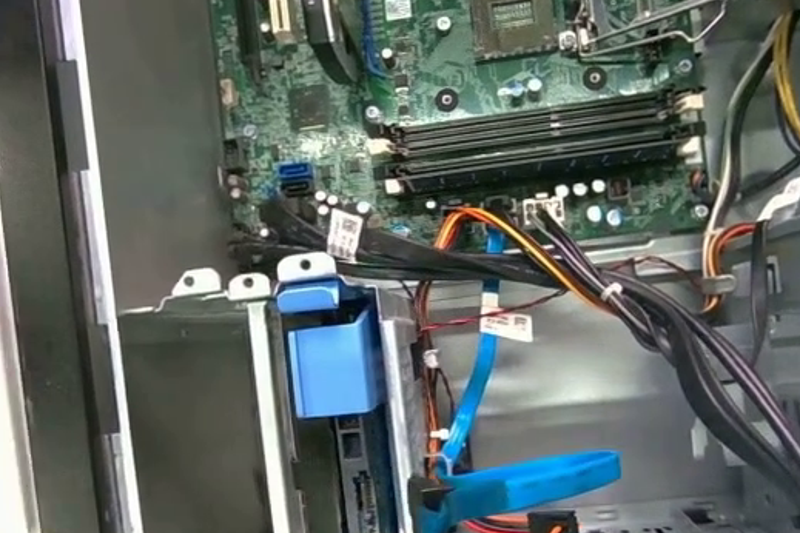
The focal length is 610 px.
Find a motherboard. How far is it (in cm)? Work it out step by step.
Location: (396, 93)
Opposite edges: (221, 101), (700, 101)
Size in the image = 700 - 221 = 479 px
Real size ~ 24.0 cm
Depth = focal length * real size / size in the image = 610 * 24.0 / 479 = 30.6 cm
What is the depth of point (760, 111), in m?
0.304
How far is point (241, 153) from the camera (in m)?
0.317
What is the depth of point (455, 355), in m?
0.333
